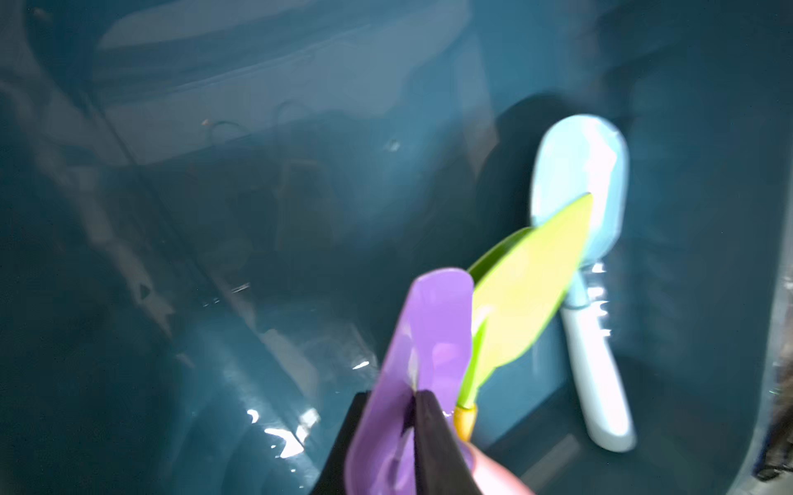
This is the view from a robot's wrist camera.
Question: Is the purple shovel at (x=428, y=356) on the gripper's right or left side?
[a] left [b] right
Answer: b

